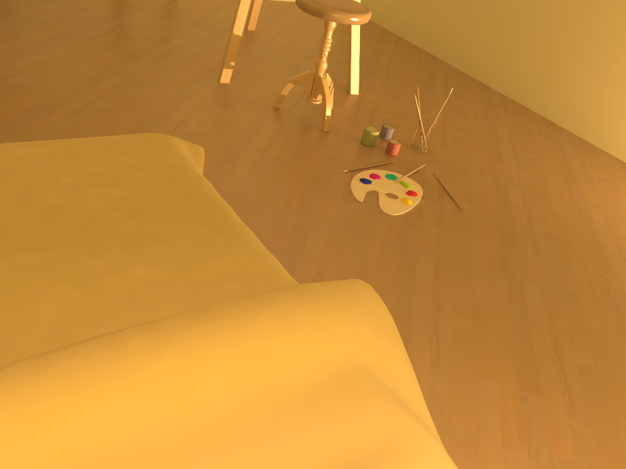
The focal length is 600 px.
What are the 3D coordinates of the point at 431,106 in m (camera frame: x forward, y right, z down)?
(3.48, 0.69, -0.75)

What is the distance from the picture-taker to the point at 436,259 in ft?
6.98

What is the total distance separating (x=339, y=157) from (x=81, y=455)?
80.1 inches

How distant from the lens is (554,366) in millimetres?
1770

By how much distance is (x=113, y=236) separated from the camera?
1165mm

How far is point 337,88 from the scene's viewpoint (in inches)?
134

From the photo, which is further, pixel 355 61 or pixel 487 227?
pixel 355 61

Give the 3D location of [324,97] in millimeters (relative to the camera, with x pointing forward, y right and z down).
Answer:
(2817, 56, -646)

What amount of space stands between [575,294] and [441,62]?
264cm

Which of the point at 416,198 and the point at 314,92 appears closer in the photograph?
the point at 416,198

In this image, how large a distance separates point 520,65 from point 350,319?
333cm

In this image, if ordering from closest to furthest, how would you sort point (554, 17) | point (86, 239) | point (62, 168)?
point (86, 239), point (62, 168), point (554, 17)

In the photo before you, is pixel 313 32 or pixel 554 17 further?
pixel 313 32

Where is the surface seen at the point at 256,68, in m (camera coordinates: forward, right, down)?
(3.39, -0.32, -0.94)

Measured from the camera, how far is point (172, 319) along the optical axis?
3.02ft

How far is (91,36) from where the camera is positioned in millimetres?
3257

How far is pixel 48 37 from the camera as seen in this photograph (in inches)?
122

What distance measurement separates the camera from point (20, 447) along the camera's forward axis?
2.41 feet

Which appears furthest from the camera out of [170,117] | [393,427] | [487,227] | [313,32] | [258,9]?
[313,32]

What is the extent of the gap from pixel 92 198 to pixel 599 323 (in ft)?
5.46

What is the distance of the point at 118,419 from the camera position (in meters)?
0.80

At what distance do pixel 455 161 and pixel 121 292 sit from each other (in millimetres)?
2168

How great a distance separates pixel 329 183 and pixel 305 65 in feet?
4.73
